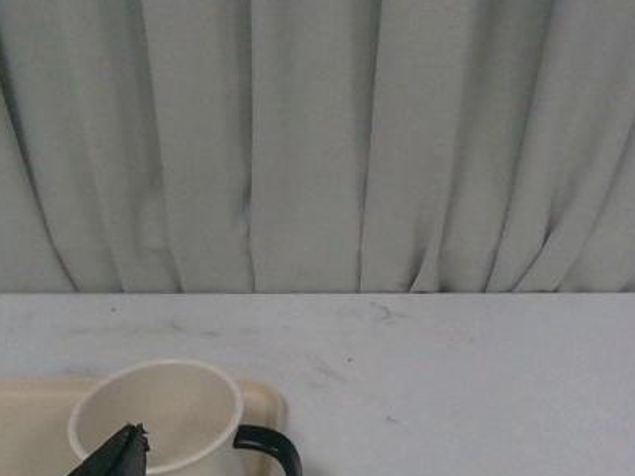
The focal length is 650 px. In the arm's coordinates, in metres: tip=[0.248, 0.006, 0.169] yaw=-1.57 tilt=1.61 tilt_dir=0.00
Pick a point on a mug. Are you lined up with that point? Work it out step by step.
Mug: at (187, 405)
Spot straight below the gripper: below the picture
Offset right in the picture: about -0.104 m
Offset up in the picture: about 0.254 m
Picture right, in the arm's axes = (cos(yaw), sin(yaw)) = (cos(-1.57), sin(-1.57)) = (0.001, -1.000)
Picture up, in the arm's axes = (-sin(yaw), cos(yaw)) = (1.000, 0.001)
Move = offset right * picture right + offset up * picture up = -0.104 * (0.001, -1.000) + 0.254 * (1.000, 0.001) = (0.254, 0.104) m
Target = tip + move = (0.248, 0.006) + (0.254, 0.104) = (0.502, 0.110) m
Length of the move = sqrt(0.254^2 + 0.104^2) = 0.274 m
Lined up (within 0.02 m)? 0.274 >= 0.02, so no
